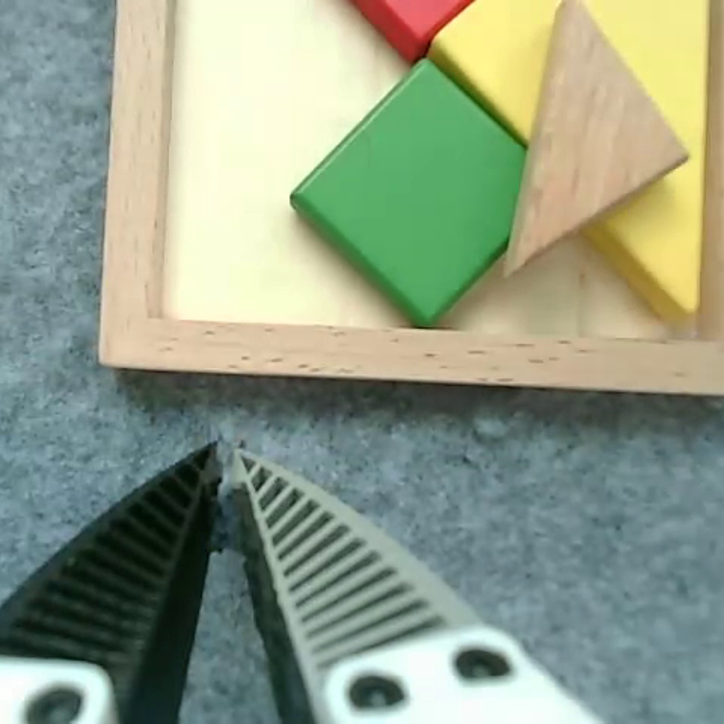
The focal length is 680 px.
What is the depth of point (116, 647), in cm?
8.3
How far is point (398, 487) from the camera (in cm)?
12.9
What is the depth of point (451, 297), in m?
0.12
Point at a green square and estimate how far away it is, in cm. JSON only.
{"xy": [415, 189], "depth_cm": 11.9}
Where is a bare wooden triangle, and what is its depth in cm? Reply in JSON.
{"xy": [592, 136], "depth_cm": 10.9}
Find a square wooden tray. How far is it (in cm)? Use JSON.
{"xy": [386, 356], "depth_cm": 12.2}
